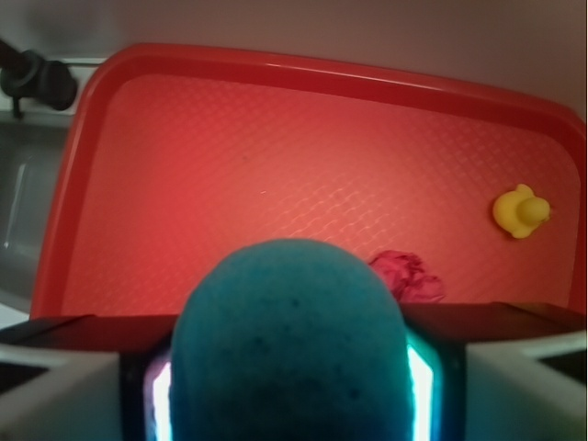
Q1. Is the distance from the camera to the surface at column 18, row 262 greater than the distance to the surface at column 207, row 35? Write 1 for yes and 0 for no.
A1. 1

Q2. Guess how far the surface at column 20, row 79 is from the lens. I need it in centimeters. Reply in plain English.
A2. Its depth is about 22.4 centimeters.

Q3. Which of these is closer to the viewer: the surface at column 505, row 197 or the surface at column 175, row 103? Reply in plain English.
A3. The surface at column 505, row 197 is nearer the lens.

Q4. How far does the camera sit from the surface at column 301, row 230 (centimeters)? Reply in plain English.
A4. I'd estimate 22.2 centimeters.

Q5. At what distance from the camera does the surface at column 163, row 57 appear (centimeters)? Reply in plain English.
A5. 23.2 centimeters or so.

